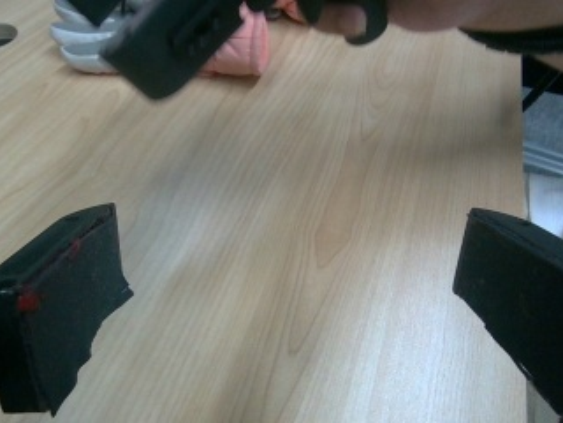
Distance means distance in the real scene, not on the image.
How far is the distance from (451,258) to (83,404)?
0.24m

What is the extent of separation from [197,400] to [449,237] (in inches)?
7.72

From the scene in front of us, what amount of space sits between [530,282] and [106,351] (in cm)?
20.4

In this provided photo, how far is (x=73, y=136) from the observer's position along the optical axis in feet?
0.98

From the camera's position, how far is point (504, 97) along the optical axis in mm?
376

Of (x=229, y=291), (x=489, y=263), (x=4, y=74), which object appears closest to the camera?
(x=489, y=263)

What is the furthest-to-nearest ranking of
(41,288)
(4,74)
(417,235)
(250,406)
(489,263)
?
(4,74) → (417,235) → (250,406) → (489,263) → (41,288)

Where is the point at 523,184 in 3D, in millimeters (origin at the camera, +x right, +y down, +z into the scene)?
(188, -21, 310)

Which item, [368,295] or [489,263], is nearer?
[489,263]

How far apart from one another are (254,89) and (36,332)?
32.1cm

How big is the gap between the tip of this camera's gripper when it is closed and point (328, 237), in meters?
0.15

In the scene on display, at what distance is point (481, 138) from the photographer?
0.34 meters

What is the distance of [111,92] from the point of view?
0.33 m

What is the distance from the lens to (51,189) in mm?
265

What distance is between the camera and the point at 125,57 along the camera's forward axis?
10.9 centimetres

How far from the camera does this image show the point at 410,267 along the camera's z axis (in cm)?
25.7

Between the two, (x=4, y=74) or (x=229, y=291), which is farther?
(x=4, y=74)

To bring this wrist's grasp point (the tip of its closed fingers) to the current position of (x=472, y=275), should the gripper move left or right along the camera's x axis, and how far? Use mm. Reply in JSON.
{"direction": "right", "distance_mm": 43}

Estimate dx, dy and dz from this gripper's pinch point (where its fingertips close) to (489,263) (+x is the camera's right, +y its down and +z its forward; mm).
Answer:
(44, 4, -28)

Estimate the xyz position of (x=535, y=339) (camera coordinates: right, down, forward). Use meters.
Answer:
(0.047, 0.024, 0.074)

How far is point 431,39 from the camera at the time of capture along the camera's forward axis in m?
0.43

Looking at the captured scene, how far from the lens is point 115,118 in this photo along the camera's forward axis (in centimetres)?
31.4

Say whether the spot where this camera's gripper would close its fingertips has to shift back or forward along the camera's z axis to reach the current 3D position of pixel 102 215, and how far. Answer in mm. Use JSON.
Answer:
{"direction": "back", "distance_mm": 29}

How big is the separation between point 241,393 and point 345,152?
0.649 ft

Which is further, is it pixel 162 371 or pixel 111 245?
pixel 162 371

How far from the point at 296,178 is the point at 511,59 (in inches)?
11.66

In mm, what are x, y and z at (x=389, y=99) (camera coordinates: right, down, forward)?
(99, -103, 361)
